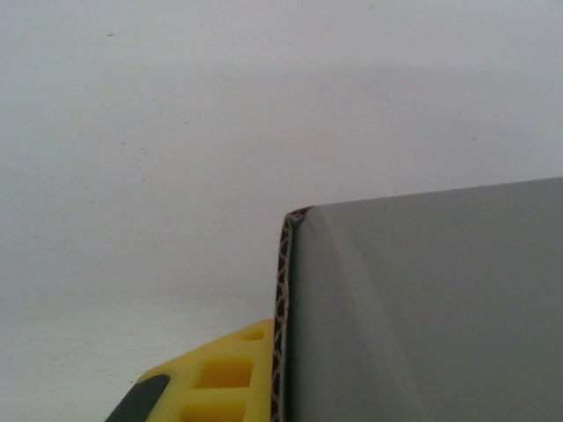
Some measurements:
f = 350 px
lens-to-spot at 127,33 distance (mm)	194
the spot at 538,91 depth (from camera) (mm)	252
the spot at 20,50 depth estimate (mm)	179
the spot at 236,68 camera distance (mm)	203
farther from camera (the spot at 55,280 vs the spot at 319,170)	spot at 319,170
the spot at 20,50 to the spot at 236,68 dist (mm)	113
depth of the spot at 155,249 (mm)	168
